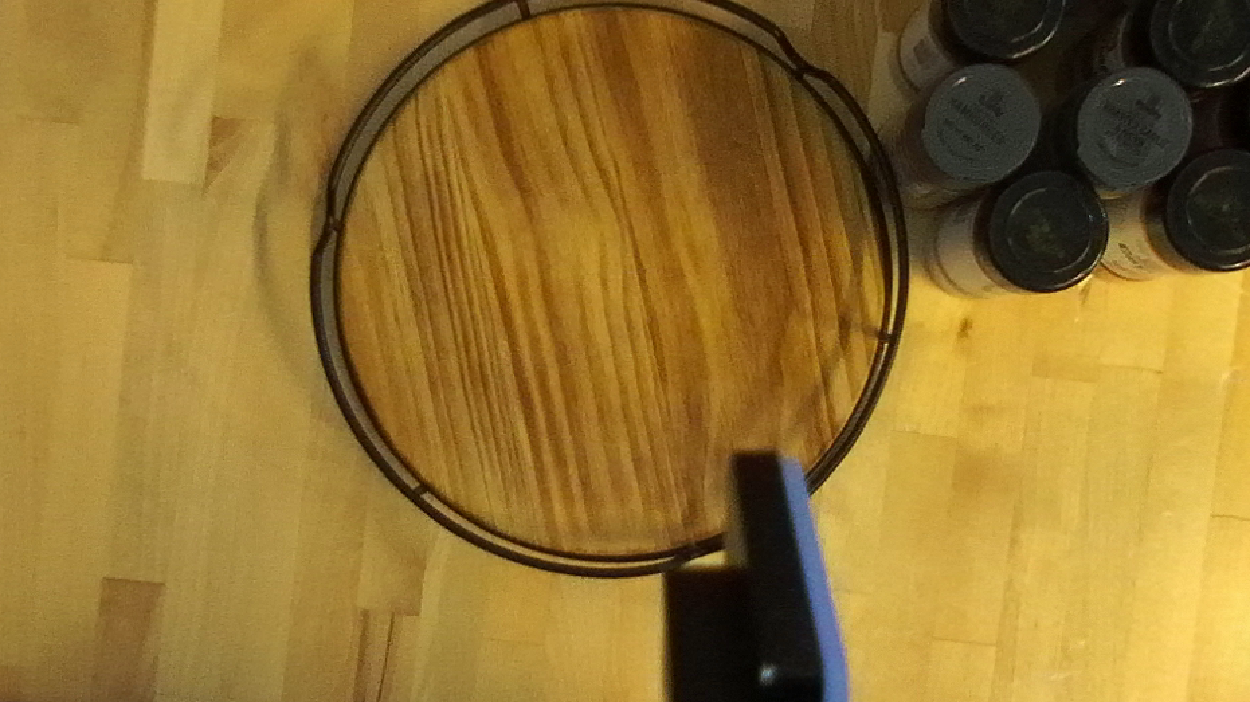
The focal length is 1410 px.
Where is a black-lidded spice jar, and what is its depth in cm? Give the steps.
Location: (1023, 232)
Edges: (1013, 180), (1020, 291)
Size in the image = √((1020 − 1013)² + (291 − 180)²) = 111 px
Actual size ≈ 3.9 cm
Distance = focal length × actual size ÷ size in the image = 1410 × 3.9 ÷ 111 = 49.5 cm
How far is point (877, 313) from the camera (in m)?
0.585
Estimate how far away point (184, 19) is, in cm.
60.9
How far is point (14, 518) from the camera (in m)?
0.621
